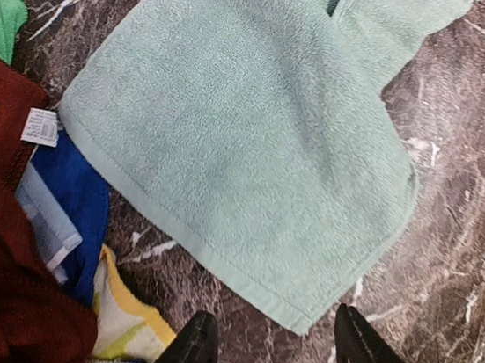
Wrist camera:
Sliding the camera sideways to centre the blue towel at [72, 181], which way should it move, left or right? Left
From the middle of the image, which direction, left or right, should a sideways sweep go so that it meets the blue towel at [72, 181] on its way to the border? Left
